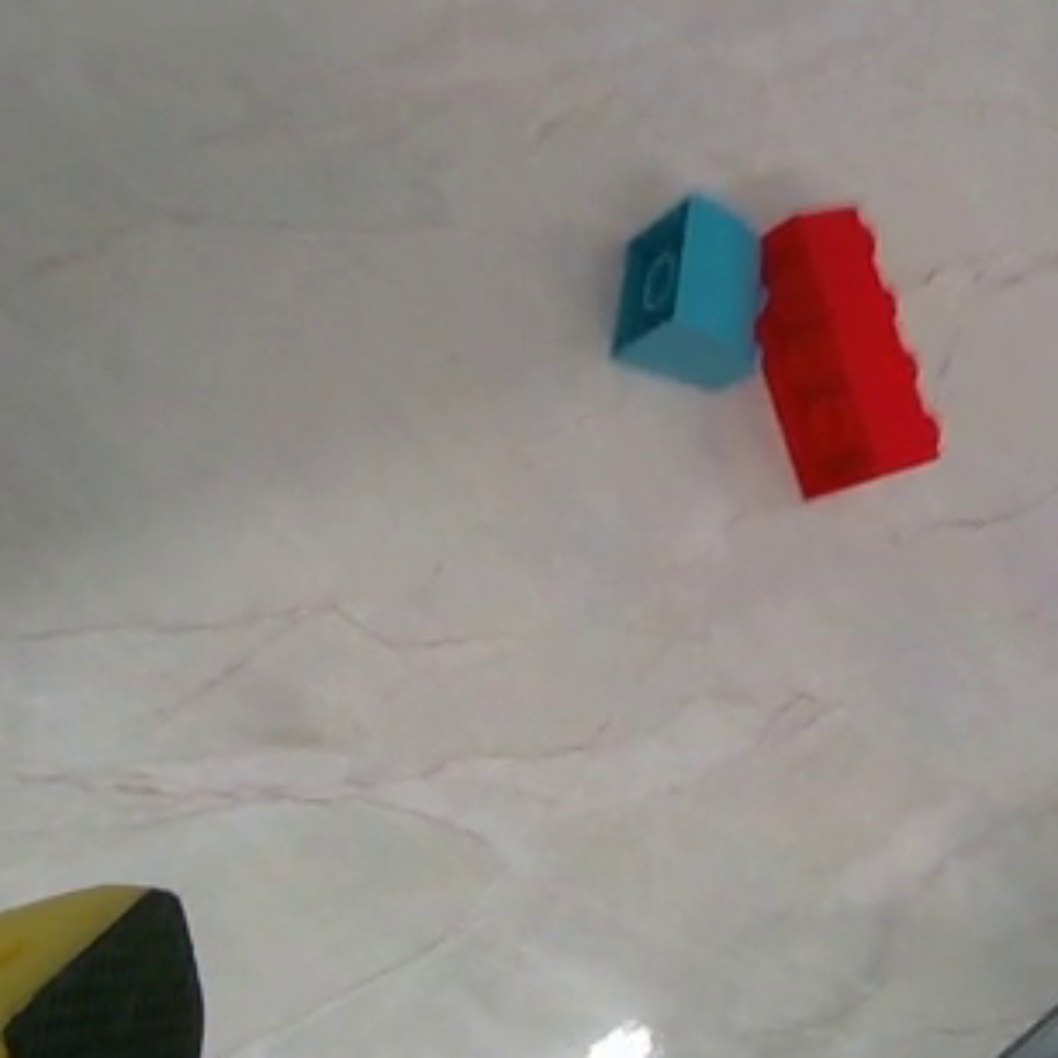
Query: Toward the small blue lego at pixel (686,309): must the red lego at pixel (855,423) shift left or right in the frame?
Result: left
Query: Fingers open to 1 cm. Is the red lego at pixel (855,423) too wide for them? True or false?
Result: True
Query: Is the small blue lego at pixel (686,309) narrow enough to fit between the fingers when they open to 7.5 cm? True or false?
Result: True
